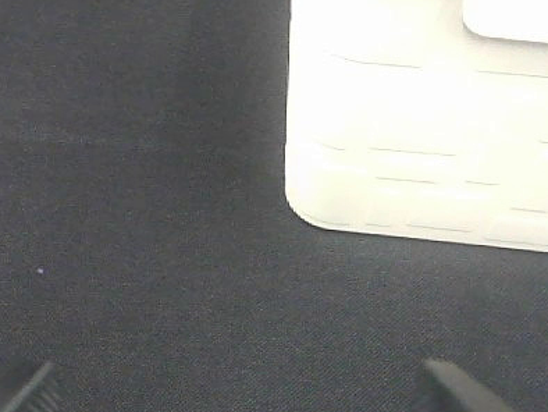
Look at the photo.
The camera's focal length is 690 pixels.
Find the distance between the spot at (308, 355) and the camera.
0.392 m
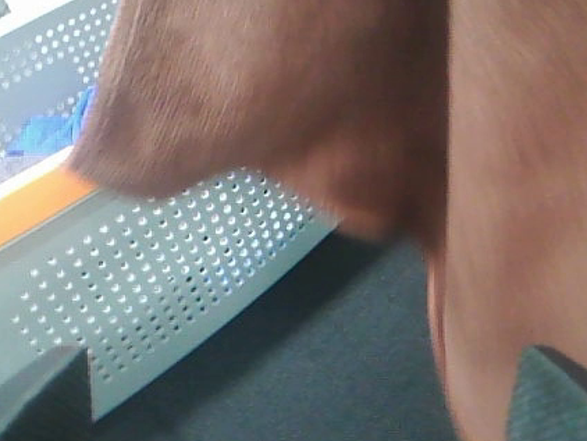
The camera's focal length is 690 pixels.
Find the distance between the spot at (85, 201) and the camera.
0.347 m
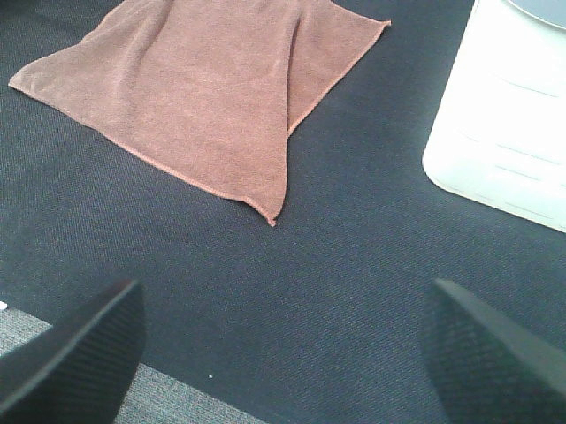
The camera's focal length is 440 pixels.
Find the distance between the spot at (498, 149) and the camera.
0.341 m
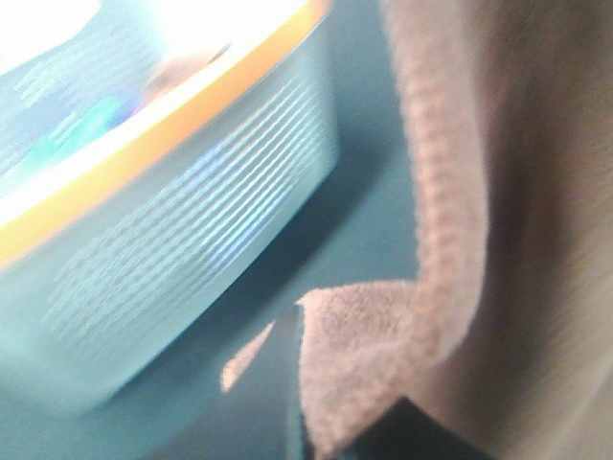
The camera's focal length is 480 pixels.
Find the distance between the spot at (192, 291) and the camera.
0.353 m
